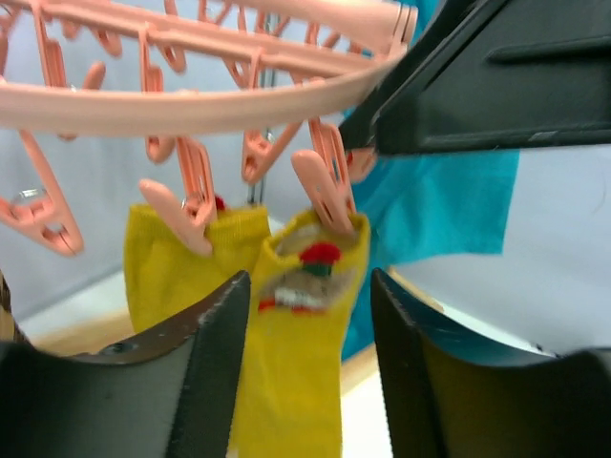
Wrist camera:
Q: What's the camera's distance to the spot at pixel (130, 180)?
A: about 59.4 cm
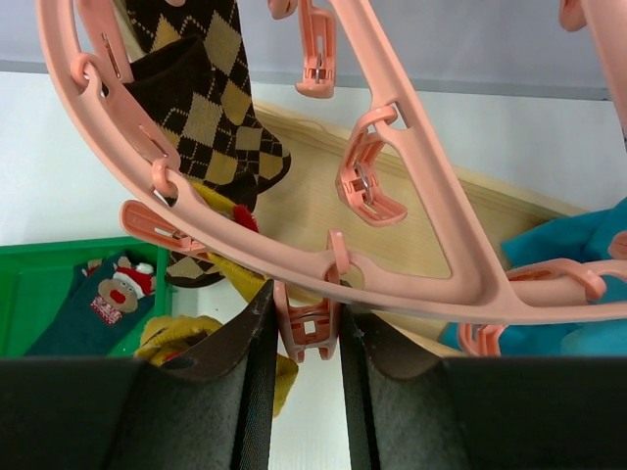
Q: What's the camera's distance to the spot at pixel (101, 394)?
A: about 3.2 cm
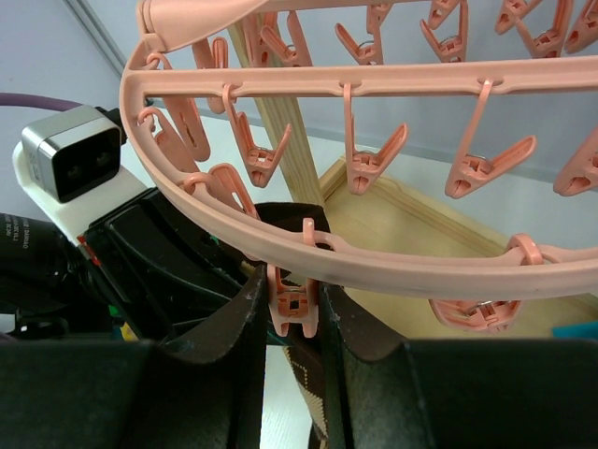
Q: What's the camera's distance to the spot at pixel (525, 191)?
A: about 58.4 cm
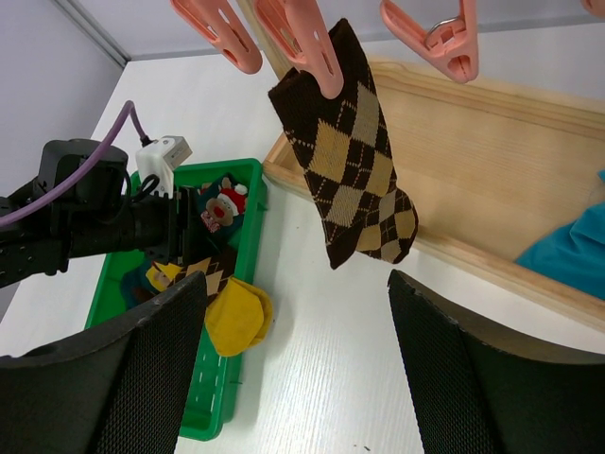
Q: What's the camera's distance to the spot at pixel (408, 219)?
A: about 39.1 cm
